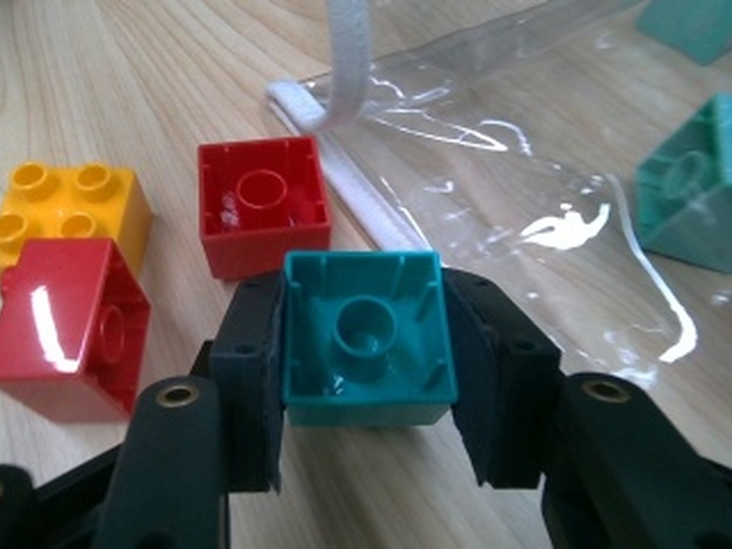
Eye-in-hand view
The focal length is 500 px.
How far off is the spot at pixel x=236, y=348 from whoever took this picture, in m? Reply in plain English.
About 0.069 metres from the camera.
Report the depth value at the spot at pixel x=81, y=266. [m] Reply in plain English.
Its depth is about 0.097 metres.
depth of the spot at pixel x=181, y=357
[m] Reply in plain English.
It's roughly 0.121 metres from the lens.
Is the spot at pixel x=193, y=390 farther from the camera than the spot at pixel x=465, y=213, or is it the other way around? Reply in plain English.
That's the spot at pixel x=465, y=213.
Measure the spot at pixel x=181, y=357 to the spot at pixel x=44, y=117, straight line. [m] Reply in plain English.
0.106 metres
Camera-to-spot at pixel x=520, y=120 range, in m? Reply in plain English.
Approximately 0.179 metres.
